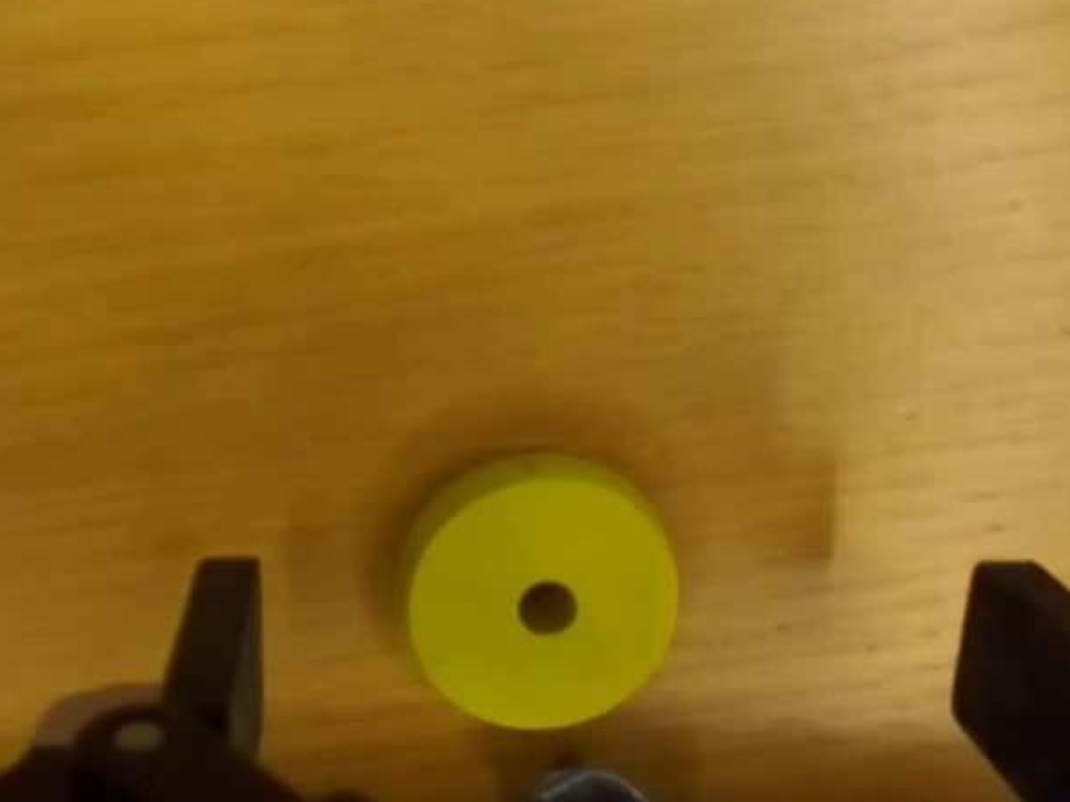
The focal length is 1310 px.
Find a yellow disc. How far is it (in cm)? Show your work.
Location: (543, 583)
Edge pixels: (540, 455), (540, 728)
Span in the image = 728 - 455 = 273 px
Physical span: about 3.7 cm
Distance = focal length * physical span / span in the image = 1310 * 3.7 / 273 = 17.8 cm
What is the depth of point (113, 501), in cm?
17.0
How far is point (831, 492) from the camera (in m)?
0.18
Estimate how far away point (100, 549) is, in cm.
17.2
